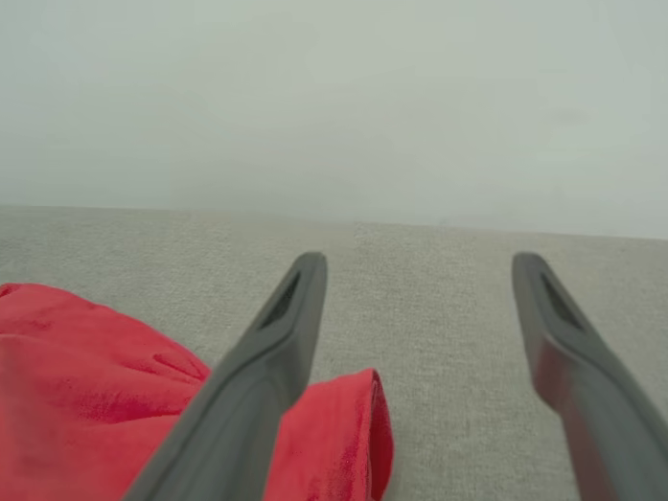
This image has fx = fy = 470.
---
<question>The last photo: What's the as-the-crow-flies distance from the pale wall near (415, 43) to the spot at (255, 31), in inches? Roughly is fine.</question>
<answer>7 inches</answer>
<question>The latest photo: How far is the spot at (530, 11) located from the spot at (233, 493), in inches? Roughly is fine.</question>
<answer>22 inches</answer>
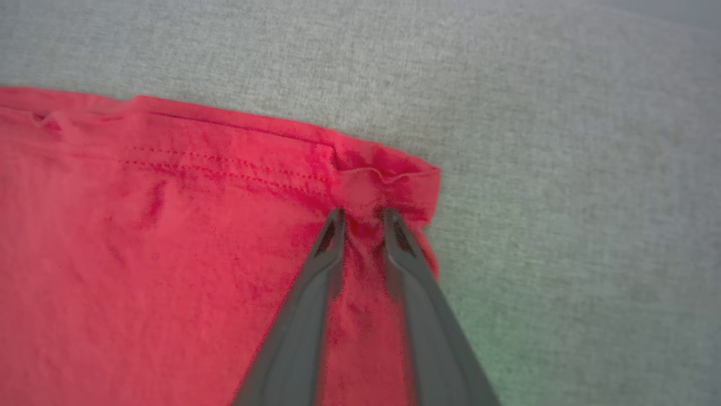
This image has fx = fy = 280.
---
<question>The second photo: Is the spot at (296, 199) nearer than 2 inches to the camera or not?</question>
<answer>no</answer>
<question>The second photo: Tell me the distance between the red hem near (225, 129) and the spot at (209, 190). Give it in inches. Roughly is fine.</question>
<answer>1 inch</answer>
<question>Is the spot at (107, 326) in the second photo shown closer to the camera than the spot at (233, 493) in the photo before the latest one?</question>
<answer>no</answer>
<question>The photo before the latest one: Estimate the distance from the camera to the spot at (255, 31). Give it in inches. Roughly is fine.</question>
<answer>22 inches</answer>
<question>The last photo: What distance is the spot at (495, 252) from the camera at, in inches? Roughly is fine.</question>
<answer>4 inches</answer>
